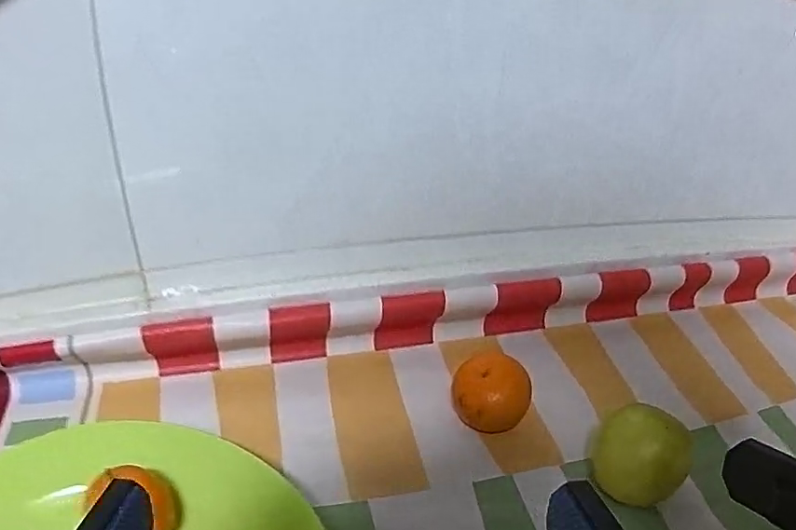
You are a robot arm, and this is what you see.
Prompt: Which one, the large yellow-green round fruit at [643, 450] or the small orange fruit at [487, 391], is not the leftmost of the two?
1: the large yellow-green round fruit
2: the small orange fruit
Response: 1

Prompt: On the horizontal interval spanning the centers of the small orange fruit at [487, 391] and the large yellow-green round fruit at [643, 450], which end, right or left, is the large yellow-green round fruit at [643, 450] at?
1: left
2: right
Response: 2

